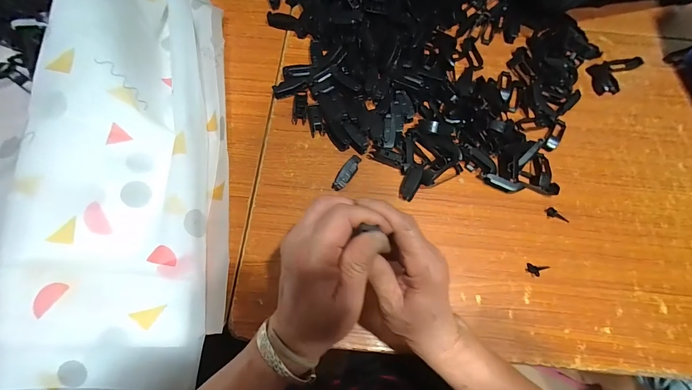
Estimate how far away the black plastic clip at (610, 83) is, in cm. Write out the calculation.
Edge pixels: (585, 71), (644, 62)
True size ≈ 9.1 cm
Size in the image = √((644 - 585)² + (71 - 62)²) = 60 px
Focal length ≈ 310 px
Distance from the camera = focal length · true size / size in the image = 310 · 9.1 / 60 = 47.0 cm
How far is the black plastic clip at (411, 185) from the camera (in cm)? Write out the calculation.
Edge pixels: (418, 164), (403, 200)
True size ≈ 5.0 cm
Size in the image = √((418 - 403)² + (200 - 164)²) = 39 px
Distance from the camera = focal length · true size / size in the image = 310 · 5.0 / 39 = 39.7 cm
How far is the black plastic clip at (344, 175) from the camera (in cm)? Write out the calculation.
Edge pixels: (358, 156), (334, 190)
True size ≈ 5.3 cm
Size in the image = √((358 - 334)² + (190 - 156)²) = 42 px
Distance from the camera = focal length · true size / size in the image = 310 · 5.3 / 42 = 39.1 cm
